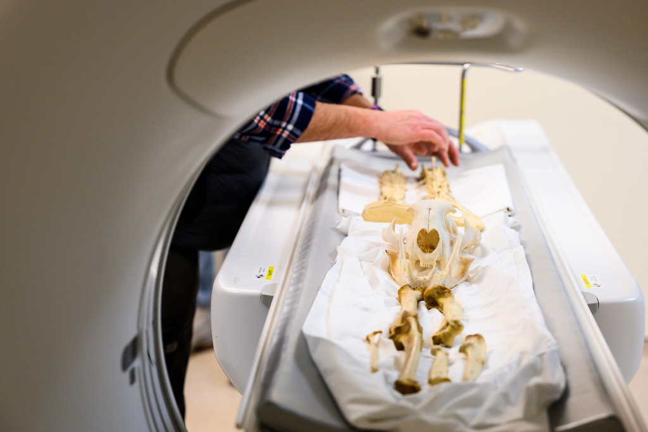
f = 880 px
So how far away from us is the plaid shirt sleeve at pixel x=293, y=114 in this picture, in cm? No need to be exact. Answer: The depth is 184 cm.
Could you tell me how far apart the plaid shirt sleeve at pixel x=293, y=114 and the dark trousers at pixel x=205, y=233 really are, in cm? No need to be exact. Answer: Estimated: 41 cm.
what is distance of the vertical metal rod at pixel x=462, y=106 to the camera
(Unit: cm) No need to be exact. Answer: Maybe 233 cm.
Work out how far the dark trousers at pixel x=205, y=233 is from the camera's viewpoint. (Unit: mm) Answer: The camera is 2076 mm from the dark trousers at pixel x=205, y=233.
